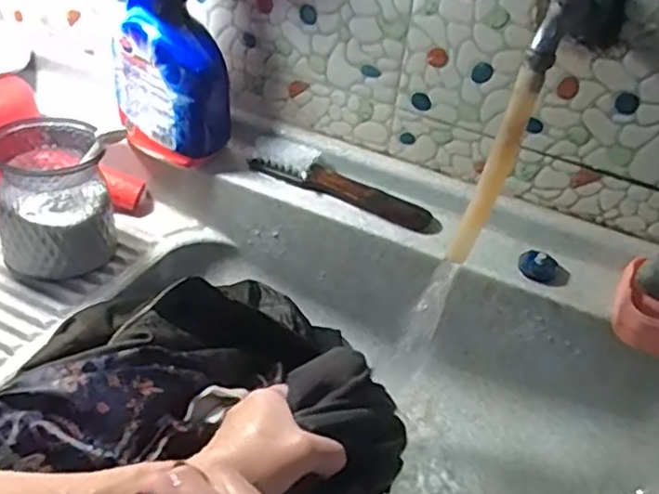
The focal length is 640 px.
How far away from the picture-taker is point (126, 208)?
2.349 ft

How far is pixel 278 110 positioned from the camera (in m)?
0.691

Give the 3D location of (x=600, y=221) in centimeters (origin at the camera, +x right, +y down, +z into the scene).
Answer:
(25.5, -2.4, 60.4)

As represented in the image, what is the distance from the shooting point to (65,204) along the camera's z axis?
1.920 feet

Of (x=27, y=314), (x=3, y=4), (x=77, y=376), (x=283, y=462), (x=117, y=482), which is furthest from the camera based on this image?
(x=3, y=4)

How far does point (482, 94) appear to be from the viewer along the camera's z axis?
581mm

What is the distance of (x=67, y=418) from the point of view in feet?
1.612

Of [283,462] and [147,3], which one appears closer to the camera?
[283,462]

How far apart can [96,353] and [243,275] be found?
0.211m

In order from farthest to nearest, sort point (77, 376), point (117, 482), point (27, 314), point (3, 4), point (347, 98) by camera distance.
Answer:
point (3, 4) > point (347, 98) > point (27, 314) > point (77, 376) > point (117, 482)

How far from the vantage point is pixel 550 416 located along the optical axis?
64.3 cm

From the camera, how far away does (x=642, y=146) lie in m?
0.547

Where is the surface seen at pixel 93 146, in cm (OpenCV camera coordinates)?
(-21.0, -9.0, 57.3)

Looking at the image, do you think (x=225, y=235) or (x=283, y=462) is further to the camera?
(x=225, y=235)

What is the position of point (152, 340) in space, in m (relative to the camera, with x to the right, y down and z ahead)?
(-0.157, 0.083, 0.573)

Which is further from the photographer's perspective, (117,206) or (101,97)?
(101,97)

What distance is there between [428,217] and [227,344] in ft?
0.756

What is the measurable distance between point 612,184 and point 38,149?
1.771 feet

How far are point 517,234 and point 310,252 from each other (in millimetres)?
210

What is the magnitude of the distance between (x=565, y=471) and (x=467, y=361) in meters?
0.137

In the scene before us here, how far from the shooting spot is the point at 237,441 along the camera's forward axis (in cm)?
42.6

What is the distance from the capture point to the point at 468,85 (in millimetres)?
584

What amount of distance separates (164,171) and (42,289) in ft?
0.582
